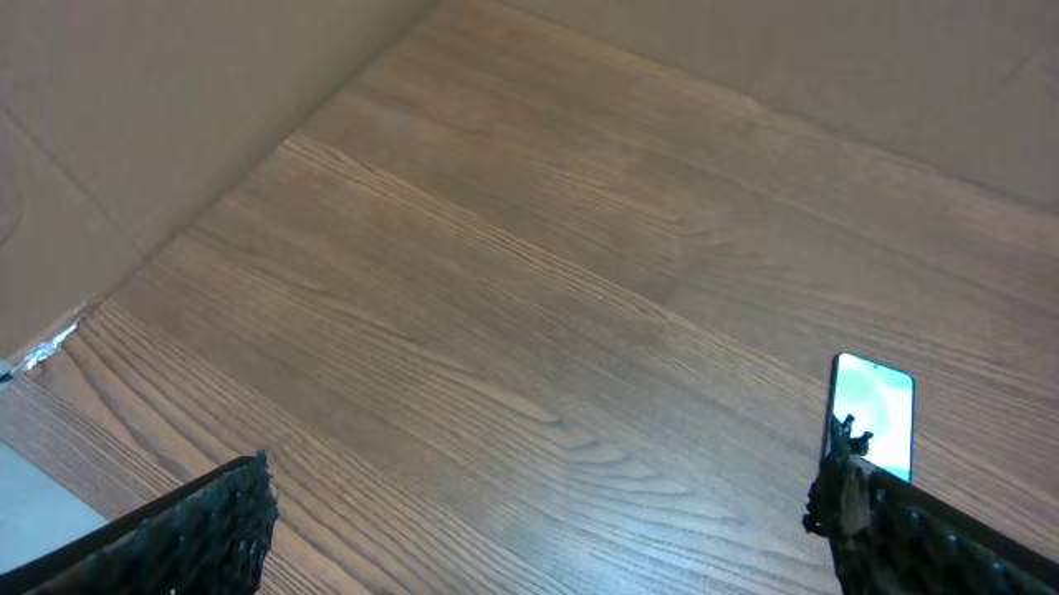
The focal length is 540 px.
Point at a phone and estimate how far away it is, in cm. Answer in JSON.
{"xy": [872, 387], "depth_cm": 52.3}
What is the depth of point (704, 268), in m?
0.593
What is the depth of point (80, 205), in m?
0.482
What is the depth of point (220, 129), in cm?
58.2
